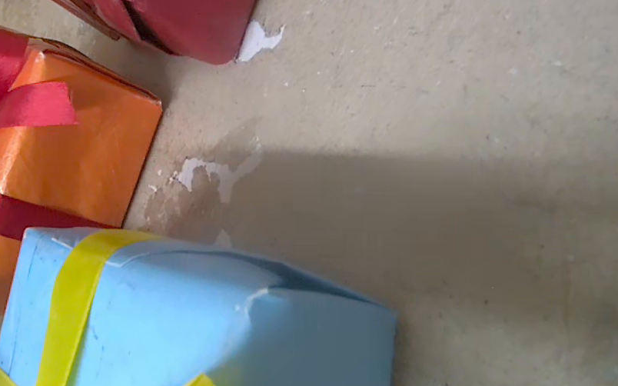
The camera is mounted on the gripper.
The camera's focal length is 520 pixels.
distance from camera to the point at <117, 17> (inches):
9.1
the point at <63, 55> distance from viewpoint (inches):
9.7
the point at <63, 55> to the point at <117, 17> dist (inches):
1.6
